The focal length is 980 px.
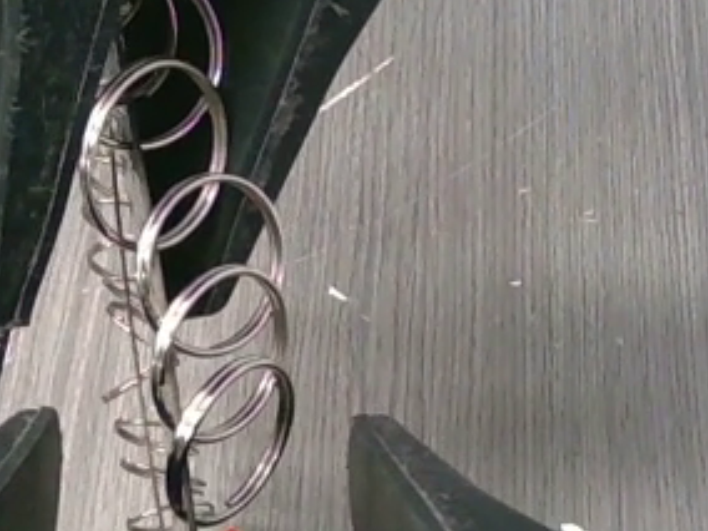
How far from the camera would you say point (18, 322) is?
0.12 meters

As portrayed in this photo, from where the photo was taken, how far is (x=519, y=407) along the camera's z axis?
1.012 feet

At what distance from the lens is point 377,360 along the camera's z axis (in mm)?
319

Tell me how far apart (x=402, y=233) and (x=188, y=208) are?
0.21 m

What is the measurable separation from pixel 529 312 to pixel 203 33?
0.21m

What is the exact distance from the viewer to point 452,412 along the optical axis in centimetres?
30.9

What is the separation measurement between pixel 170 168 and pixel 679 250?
23.5 centimetres

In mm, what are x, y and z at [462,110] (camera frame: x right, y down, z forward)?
(37, -54, 360)

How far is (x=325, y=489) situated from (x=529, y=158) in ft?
0.44

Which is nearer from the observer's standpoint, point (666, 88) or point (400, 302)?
point (400, 302)

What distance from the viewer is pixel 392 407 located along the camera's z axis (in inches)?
12.27

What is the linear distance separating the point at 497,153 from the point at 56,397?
173 mm

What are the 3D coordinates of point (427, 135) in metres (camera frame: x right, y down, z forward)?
(0.025, -0.045, 0.356)

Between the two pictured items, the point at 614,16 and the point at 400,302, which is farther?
the point at 614,16

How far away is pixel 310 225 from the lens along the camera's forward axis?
0.34m

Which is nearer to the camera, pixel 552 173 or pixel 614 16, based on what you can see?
pixel 552 173

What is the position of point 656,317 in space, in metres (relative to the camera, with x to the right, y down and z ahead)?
(0.092, 0.017, 0.318)

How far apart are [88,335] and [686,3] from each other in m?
0.24

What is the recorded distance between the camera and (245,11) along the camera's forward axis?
121mm

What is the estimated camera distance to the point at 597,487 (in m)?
0.29

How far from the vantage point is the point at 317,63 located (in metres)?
0.12
